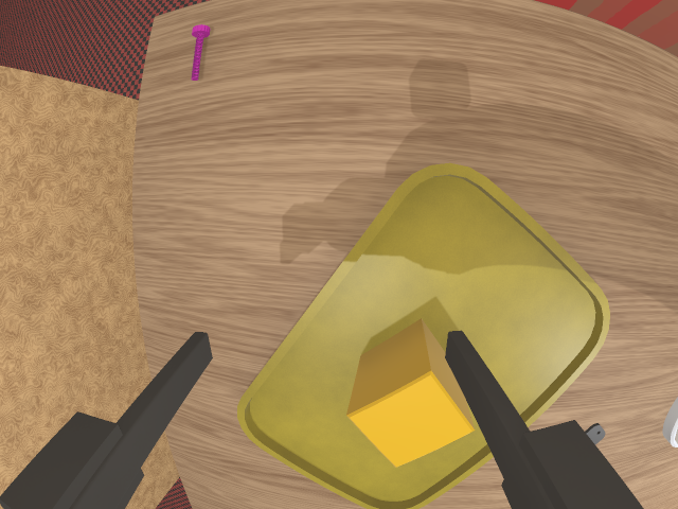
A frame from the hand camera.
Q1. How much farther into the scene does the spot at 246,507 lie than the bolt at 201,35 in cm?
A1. 9.3 centimetres

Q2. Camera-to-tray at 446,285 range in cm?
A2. 20.6 centimetres

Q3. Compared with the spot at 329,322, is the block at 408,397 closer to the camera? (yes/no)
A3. yes

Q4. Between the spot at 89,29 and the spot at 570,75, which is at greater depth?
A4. the spot at 89,29

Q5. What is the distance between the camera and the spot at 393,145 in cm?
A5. 19.9 centimetres

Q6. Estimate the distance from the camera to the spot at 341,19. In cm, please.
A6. 18.7 centimetres

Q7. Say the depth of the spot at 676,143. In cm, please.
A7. 15.3 centimetres

